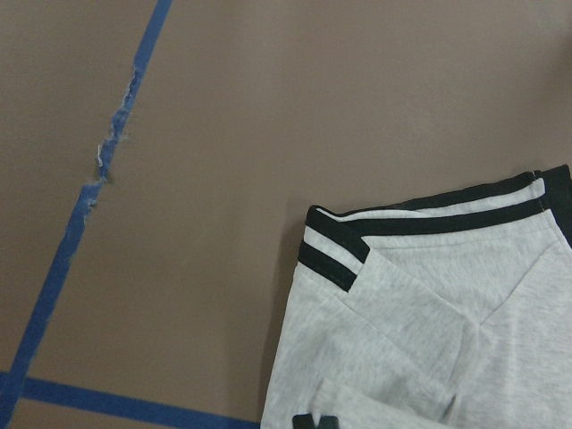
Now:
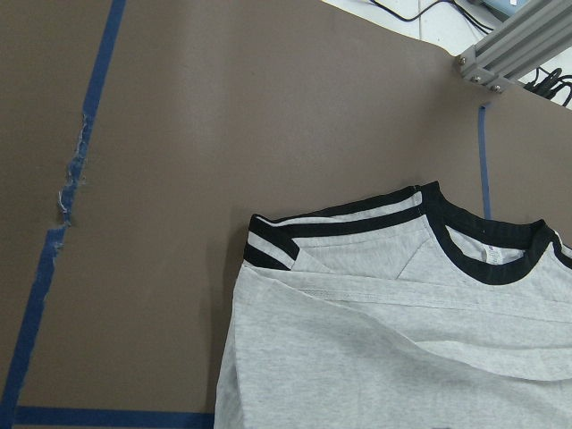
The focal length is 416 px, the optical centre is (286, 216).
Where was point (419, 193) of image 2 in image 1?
[540, 181]
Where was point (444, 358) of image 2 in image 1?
out of view
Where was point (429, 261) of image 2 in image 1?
[557, 272]
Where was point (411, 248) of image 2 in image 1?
[530, 253]
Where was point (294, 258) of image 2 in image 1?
[362, 261]
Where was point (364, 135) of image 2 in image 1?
[464, 110]
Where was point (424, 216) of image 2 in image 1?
[548, 212]
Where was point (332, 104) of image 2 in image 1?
[422, 73]
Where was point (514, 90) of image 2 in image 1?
out of view
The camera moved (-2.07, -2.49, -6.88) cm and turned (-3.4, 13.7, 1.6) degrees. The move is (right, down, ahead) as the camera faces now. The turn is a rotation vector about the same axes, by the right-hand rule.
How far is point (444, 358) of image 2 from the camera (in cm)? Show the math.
In image 1: out of view, so can't triangulate
Depth ≈ 37.2 cm
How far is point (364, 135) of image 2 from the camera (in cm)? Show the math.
In image 1: (464, 110)
Lens distortion: small
Without the rotation = (464, 110) rotated by (3.4, -13.7, -1.6) degrees = (354, 88)
Parallax in y = 88 − 135 = -47 px
Pixels from centre = 88 − 216 = -128 px
Depth = (focal length × move down − pixels from centre × move ahead) / parallax = (416 × (-2.49) − (-128) × (-6.88)) / (-47) = (-1035.84 − 880.64) / (-47) = -1916.48 / (-47) = 40.8 cm
